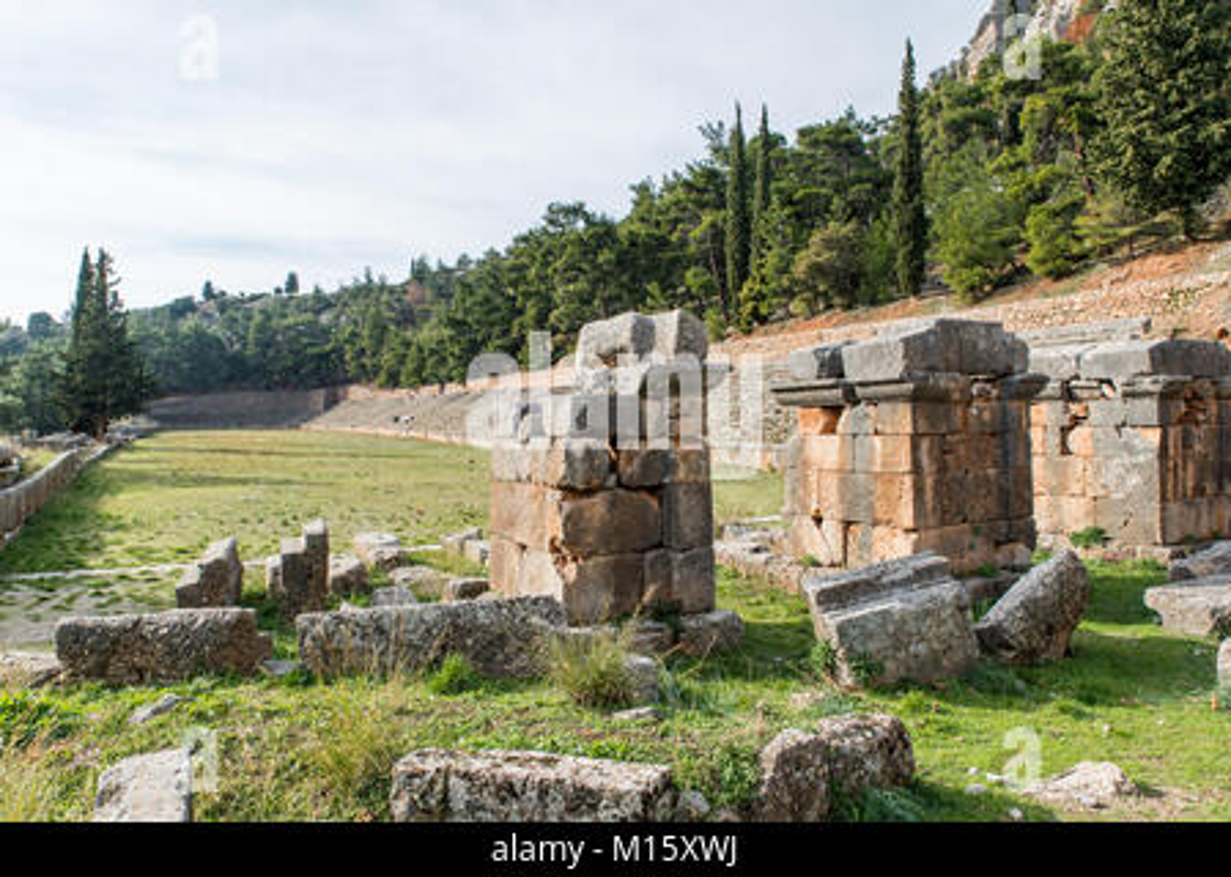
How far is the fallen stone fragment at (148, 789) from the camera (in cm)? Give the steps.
Edge pixels: (96, 785), (193, 785)
Actual size ≈ 35.8 cm
Apparent size = 193 - 96 = 97 px
Focal length ≈ 780 px
Depth = focal length × actual size / apparent size = 780 × 35.8 / 97 = 287.9 cm
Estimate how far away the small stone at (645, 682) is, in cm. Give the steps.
Edge pixels: (637, 655), (649, 705)
Actual size ≈ 30.5 cm
Apparent size = √((649 - 637)² + (705 - 655)²) = 51 px
Depth = focal length × actual size / apparent size = 780 × 30.5 / 51 = 466.5 cm
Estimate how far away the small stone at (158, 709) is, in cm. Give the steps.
Edge pixels: (128, 721), (181, 696)
Actual size ≈ 30.8 cm
Apparent size = √((181 - 128)² + (721 - 696)²) = 59 px
Depth = focal length × actual size / apparent size = 780 × 30.8 / 59 = 407.2 cm
